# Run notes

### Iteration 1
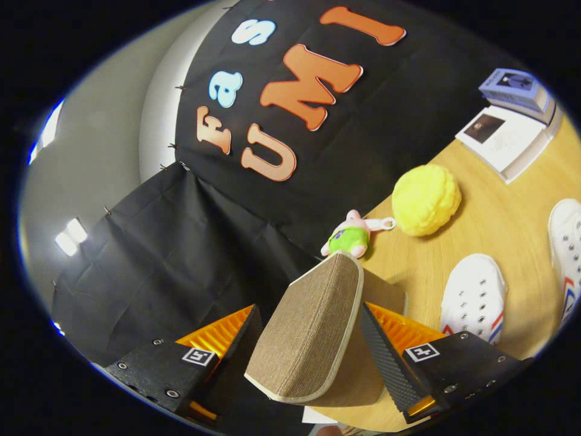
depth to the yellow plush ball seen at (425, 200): 28.6 cm
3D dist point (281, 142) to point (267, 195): 37.7 cm
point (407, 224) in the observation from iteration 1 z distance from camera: 33.0 cm
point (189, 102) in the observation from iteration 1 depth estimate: 87.8 cm

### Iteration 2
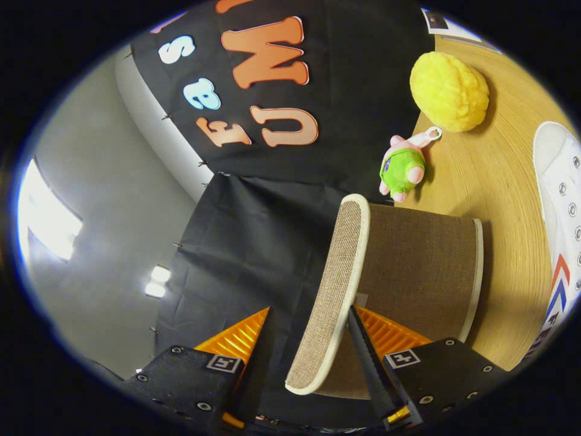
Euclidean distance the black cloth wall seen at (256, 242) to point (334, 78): 100.6 cm
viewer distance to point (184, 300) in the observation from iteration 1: 82.1 cm
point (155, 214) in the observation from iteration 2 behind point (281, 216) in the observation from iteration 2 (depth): 110.0 cm
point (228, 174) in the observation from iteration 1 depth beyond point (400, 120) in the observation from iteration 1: 63.5 cm
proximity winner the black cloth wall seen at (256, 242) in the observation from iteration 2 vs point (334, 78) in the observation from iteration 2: point (334, 78) in the observation from iteration 2
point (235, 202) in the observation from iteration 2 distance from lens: 133.1 cm
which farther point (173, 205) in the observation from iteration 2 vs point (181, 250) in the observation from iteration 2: point (173, 205) in the observation from iteration 2
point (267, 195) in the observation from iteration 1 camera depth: 109.1 cm
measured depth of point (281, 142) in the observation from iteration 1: 80.8 cm
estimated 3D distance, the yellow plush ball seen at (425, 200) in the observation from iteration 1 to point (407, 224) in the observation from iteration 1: 6.9 cm
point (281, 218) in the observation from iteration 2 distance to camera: 115.6 cm
